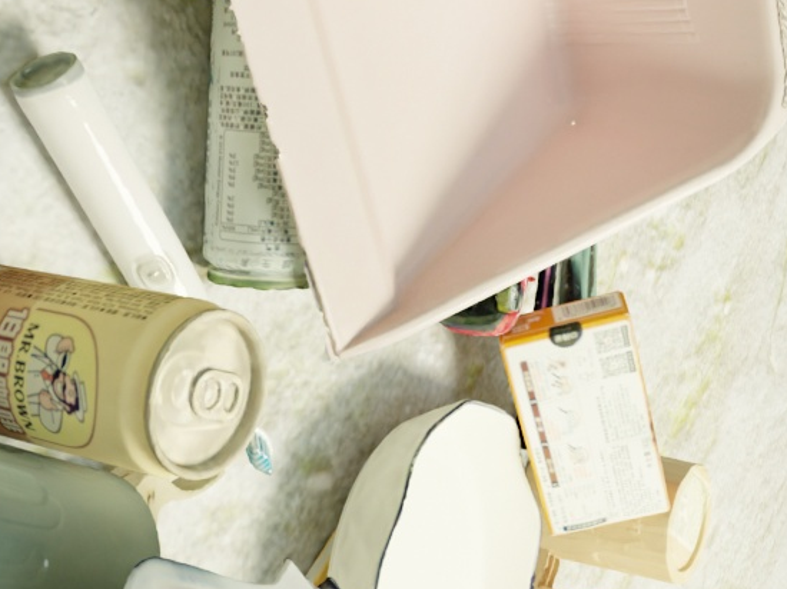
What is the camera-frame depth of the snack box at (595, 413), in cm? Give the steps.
Edges: (559, 305), (612, 524)
Real size parallel to the image plane ≈ 13.2 cm
Size in the image = √((612 − 559)² + (524 − 305)²) = 225 px
Focal length ≈ 1310 px
Depth = focal length × real size / size in the image = 1310 × 13.2 / 225 = 76.9 cm
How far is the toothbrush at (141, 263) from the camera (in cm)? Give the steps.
Edges: (29, 59), (272, 463)
Real size parallel to the image plane ≈ 19.3 cm
Size in the image = √((272 − 29)² + (463 − 59)²) = 471 px
Depth = focal length × real size / size in the image = 1310 × 19.3 / 471 = 53.7 cm
